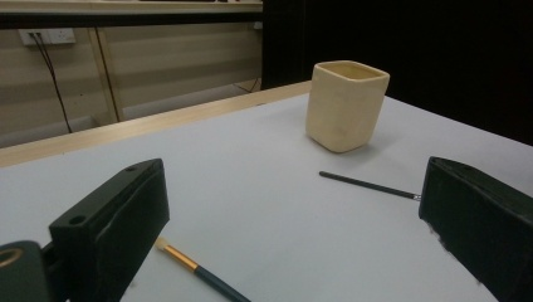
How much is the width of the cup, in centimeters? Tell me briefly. The width across the cup works out to 9.7 cm.
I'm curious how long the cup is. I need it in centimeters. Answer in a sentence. Measured along its longest side, the cup is about 13.7 cm.
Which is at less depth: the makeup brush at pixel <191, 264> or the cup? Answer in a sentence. Checking the makeup brush at pixel <191, 264> against the cup, the one with less depth is the makeup brush.
